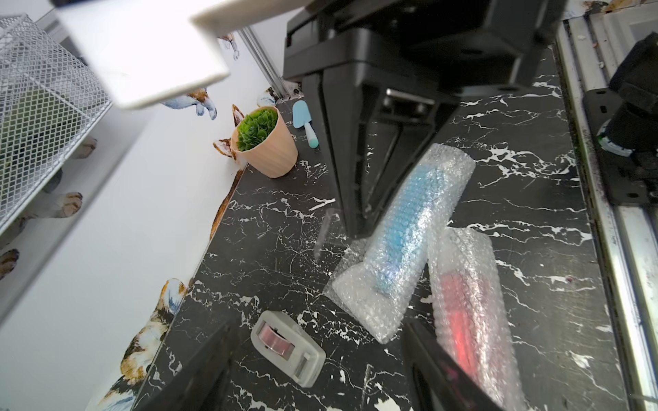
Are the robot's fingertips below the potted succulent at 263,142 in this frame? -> Yes.
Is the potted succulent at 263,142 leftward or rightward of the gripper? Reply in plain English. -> Horizontally, the potted succulent at 263,142 is offset from the gripper to the left.
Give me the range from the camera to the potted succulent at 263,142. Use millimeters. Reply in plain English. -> The potted succulent at 263,142 appears at a camera distance of 487 mm.
